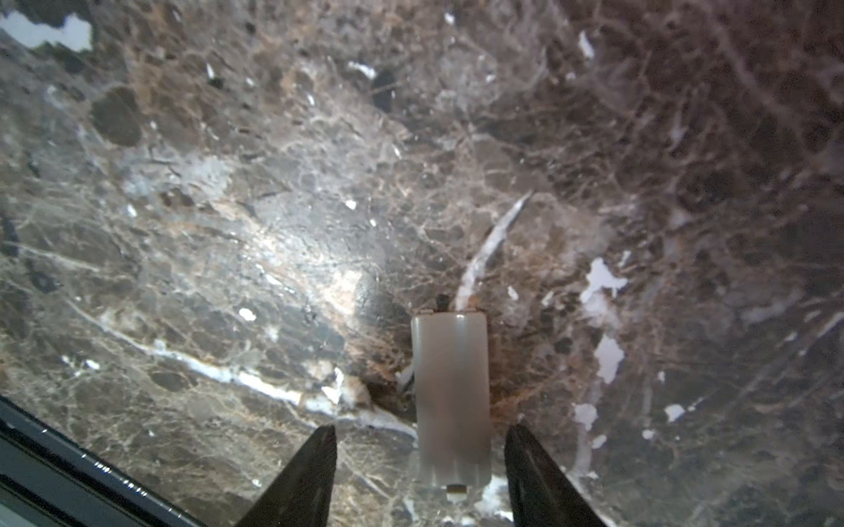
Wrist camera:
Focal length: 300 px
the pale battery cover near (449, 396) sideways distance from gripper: Right by 1.1 centimetres.
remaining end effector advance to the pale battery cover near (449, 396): 0.8 centimetres.
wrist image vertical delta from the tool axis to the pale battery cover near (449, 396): Up by 1.0 centimetres.
